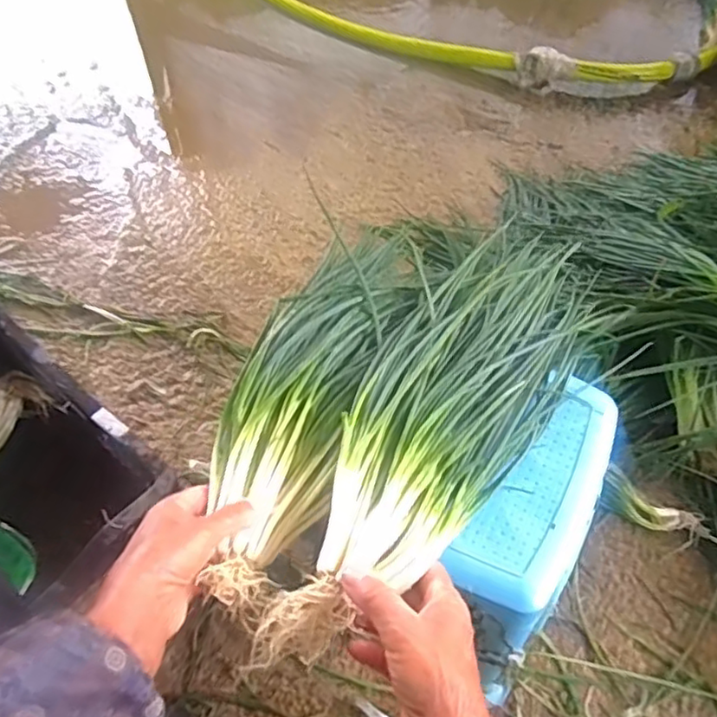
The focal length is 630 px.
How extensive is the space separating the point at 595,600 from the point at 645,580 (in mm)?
65

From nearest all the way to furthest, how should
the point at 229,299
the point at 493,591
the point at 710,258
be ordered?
the point at 493,591 < the point at 710,258 < the point at 229,299

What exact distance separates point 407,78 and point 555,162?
33.9 centimetres

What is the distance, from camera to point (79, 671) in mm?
313

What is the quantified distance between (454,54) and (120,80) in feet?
2.10

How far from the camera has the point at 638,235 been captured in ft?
2.57

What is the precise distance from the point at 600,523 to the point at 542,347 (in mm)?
311

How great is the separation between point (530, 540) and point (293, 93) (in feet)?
3.22

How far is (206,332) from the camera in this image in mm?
878

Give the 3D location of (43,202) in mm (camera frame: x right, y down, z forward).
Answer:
(-502, -250, 1008)

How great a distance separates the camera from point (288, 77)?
1.21 metres

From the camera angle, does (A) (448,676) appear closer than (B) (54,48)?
Yes

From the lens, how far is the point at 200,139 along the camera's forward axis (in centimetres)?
108.6

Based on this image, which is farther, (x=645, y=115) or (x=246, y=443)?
(x=645, y=115)

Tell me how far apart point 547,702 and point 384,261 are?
47.1 cm

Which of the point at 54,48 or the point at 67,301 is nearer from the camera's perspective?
the point at 67,301

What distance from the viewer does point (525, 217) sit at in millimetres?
960

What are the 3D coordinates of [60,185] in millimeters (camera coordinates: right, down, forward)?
(-487, -282, 1031)

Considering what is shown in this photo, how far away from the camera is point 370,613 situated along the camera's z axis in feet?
1.24

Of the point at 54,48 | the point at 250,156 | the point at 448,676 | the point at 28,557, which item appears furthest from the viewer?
the point at 54,48

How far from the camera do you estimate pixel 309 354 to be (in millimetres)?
510

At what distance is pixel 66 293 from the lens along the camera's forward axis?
3.004ft

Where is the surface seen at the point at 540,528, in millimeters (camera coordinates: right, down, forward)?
(136, 127, 470)
